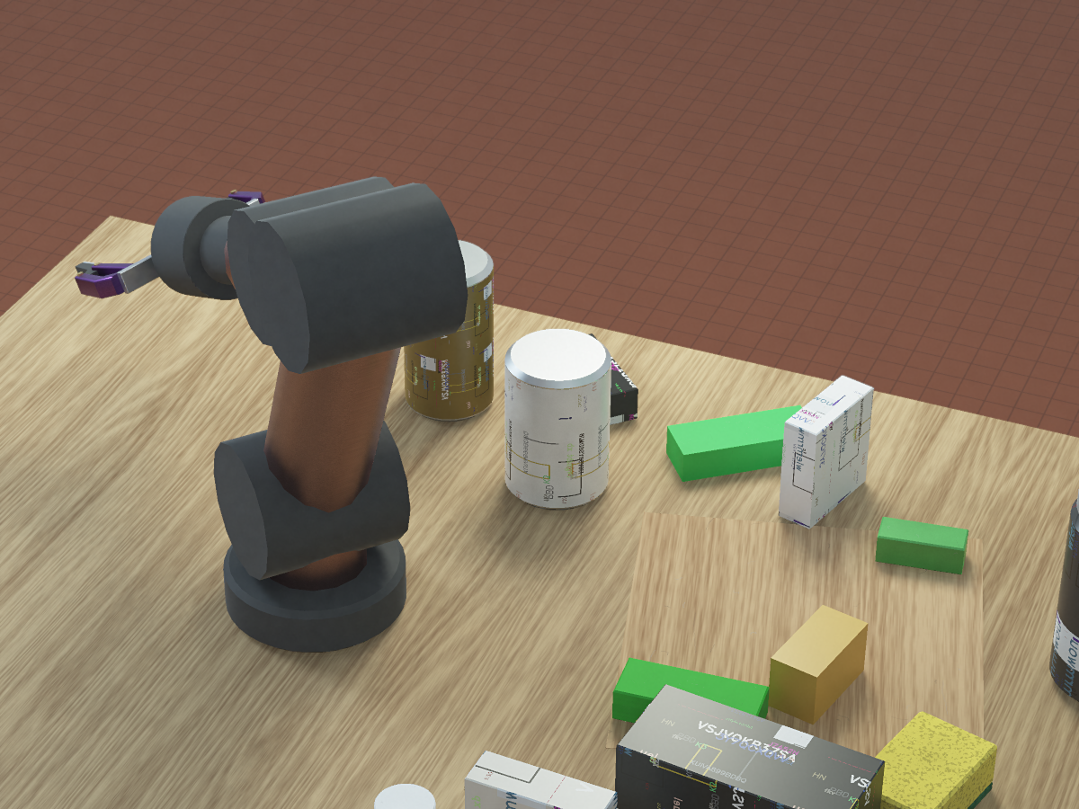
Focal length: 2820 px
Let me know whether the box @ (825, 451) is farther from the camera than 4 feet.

yep

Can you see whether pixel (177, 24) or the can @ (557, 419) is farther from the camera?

pixel (177, 24)

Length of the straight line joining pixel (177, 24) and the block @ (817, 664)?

7.9 feet

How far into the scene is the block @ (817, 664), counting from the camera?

5.9 feet

